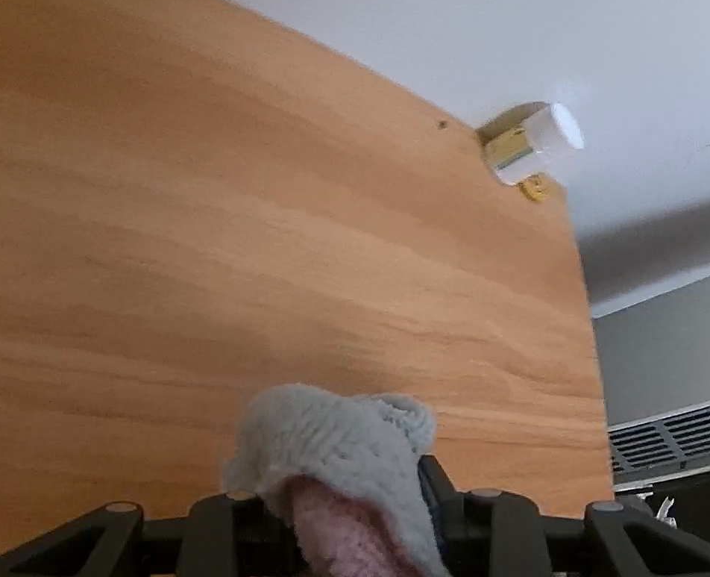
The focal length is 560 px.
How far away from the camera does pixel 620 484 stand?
21.58 inches

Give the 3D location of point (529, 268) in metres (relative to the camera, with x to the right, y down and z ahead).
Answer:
(0.133, -0.017, 0.410)

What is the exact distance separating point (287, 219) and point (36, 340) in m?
0.137

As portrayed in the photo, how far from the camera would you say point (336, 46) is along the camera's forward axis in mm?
346

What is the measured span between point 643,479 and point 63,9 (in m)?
0.650

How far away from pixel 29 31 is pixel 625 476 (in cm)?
65.8

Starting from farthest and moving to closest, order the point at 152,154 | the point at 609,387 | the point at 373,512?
1. the point at 609,387
2. the point at 152,154
3. the point at 373,512

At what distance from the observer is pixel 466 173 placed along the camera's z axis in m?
0.397

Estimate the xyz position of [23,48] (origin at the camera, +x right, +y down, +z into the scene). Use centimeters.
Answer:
(-15.4, -11.5, 20.8)

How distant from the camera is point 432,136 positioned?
385 millimetres

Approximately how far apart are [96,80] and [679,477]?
2.046 ft

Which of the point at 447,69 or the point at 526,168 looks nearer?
the point at 447,69

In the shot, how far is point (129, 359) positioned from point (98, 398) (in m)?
0.020

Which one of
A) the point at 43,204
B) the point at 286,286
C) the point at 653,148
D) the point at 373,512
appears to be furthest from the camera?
the point at 653,148

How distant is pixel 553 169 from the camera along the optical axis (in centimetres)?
47.5

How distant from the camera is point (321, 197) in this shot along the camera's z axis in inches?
11.61

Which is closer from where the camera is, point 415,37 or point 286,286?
point 286,286

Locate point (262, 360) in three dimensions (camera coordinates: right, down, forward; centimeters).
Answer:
(-4.0, 3.1, 23.9)

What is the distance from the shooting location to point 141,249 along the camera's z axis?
220 millimetres

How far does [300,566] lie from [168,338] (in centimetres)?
13.9

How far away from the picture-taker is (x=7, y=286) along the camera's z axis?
17.8 centimetres

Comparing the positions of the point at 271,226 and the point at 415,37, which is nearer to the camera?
the point at 271,226

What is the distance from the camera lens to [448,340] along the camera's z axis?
322mm
